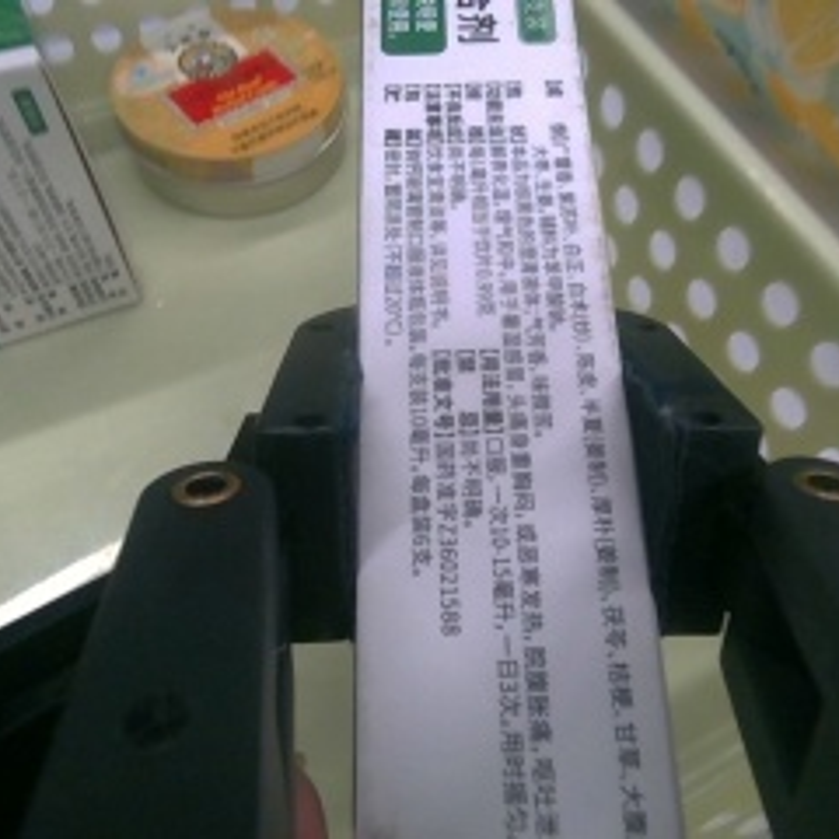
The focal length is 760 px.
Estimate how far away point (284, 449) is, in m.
0.065
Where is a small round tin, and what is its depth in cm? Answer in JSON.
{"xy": [221, 106], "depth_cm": 22.5}
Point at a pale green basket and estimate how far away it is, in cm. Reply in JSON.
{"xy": [816, 330], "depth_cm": 14.0}
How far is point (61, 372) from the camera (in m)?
0.204
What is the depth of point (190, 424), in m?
0.200
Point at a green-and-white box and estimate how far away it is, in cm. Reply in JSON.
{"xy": [491, 435], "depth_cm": 7.2}
